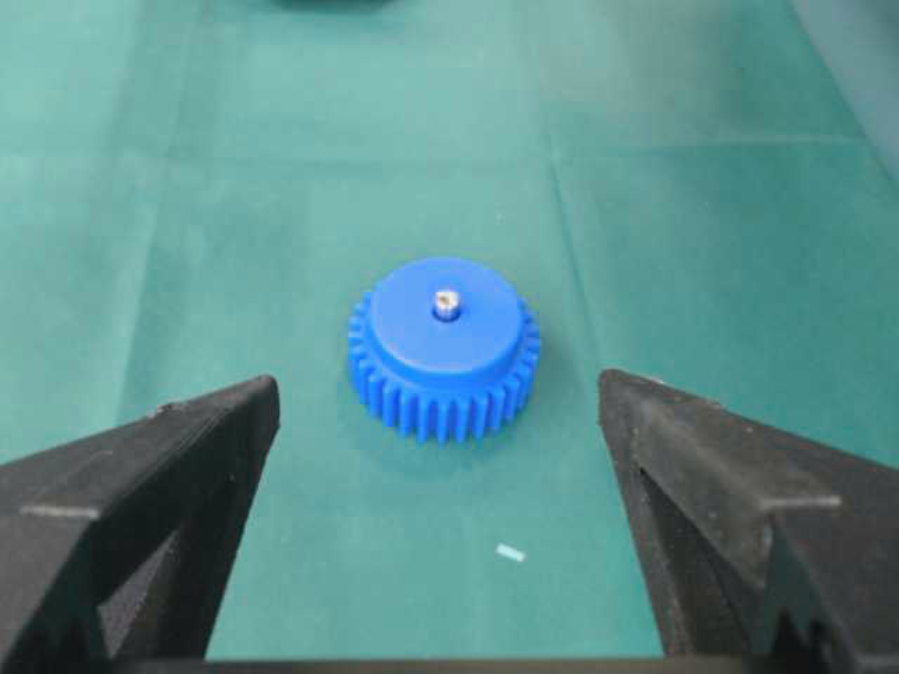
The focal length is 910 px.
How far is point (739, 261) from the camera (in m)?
0.519
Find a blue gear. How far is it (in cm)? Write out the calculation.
Position in the image: (438, 378)
Edges: (350, 350), (538, 350)
Size in pixels = 538 - 350 = 188 px
Physical size ≈ 8.9 cm
Distance from the camera = focal length × physical size / size in pixels = 910 × 8.9 / 188 = 43.1 cm
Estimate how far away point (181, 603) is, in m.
0.124
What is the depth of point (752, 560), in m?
0.093
